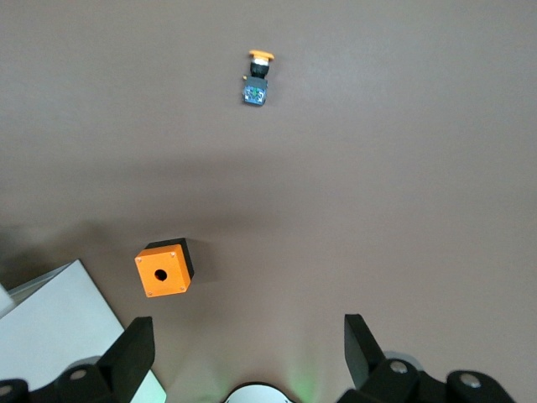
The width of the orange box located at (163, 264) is 4 inches.
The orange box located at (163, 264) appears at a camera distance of 21 inches.
